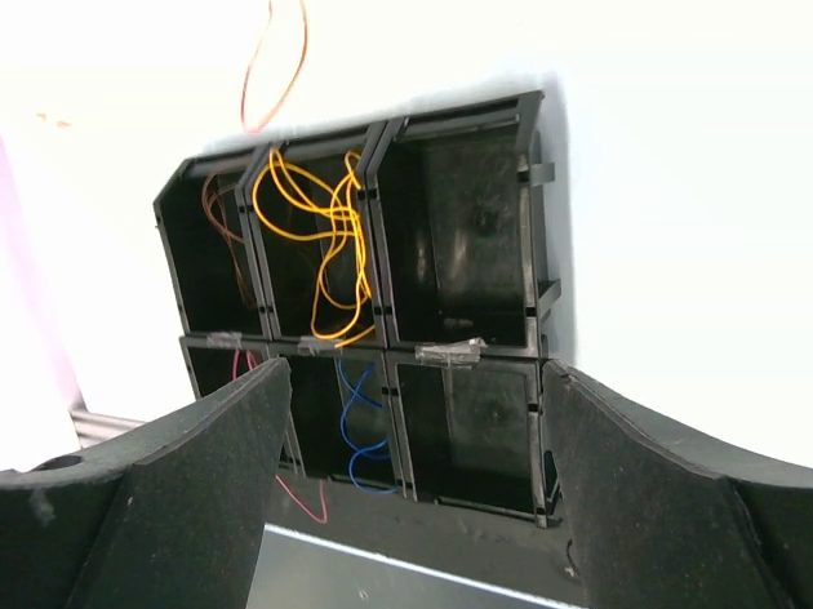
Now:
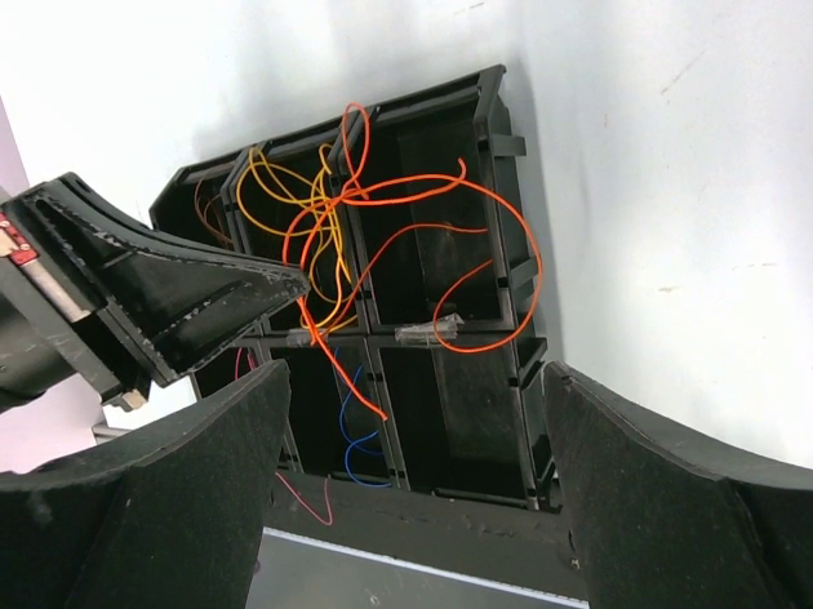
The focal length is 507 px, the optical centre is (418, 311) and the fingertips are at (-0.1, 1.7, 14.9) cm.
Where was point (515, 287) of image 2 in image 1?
[541, 316]
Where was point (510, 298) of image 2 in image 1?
[537, 327]
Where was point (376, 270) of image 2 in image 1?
[397, 286]
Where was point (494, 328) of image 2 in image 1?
[517, 354]
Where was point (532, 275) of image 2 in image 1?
[553, 301]
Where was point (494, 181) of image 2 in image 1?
[531, 212]
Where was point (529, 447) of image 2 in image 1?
[542, 469]
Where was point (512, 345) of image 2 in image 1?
[535, 373]
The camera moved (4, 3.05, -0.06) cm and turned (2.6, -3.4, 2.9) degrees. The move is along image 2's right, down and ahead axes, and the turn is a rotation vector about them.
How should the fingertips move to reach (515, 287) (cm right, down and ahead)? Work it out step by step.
In image 1: (541, 316)
Lens distortion: small
Without the rotation = (541, 316) rotated by (-2.6, 3.4, -2.9) degrees = (574, 332)
Disparity in x = 574 - 515 = 59 px
Pixels from centre = 574 - 418 = 156 px
Depth = (focal length * move right - pixels from centre * move ahead) / disparity = (507 * 4 - 156 * (-0.06)) / 59 = (2028 - (-9.36)) / 59 = 2037.36 / 59 = 34.5 cm
Right of the camera = (x - centre x) * depth / focal length = (515 - 418) * 34.5 / 507 = 6.6 cm
Down from the camera = (y - centre y) * depth / focal length = (287 - 311) * 34.5 / 507 = -1.6 cm
Offset = (right, down, depth) - fingertips = (6.6, -1.6, 34.5) - (-0.1, 1.7, 14.9) = (6.7, -3.3, 19.6) cm
Is that point where the fingertips would close? no
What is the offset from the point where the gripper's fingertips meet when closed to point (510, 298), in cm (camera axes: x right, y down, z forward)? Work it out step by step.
In image 1: (537, 327)
Lens distortion: small
Without the rotation = (537, 327) rotated by (-2.6, 3.4, -2.9) degrees = (571, 344)
Disparity in x = 571 - 510 = 61 px
Pixels from centre = 571 - 418 = 153 px
Depth = (focal length * move right - pixels from centre * move ahead) / disparity = (507 * 4 - 153 * (-0.06)) / 61 = (2028 - (-9.18)) / 61 = 2037.18 / 61 = 33.4 cm
Right of the camera = (x - centre x) * depth / focal length = (510 - 418) * 33.4 / 507 = 6.1 cm
Down from the camera = (y - centre y) * depth / focal length = (298 - 311) * 33.4 / 507 = -0.9 cm
Offset = (right, down, depth) - fingertips = (6.1, -0.9, 33.4) - (-0.1, 1.7, 14.9) = (6.2, -2.6, 18.5) cm
Is that point where the fingertips would close? no
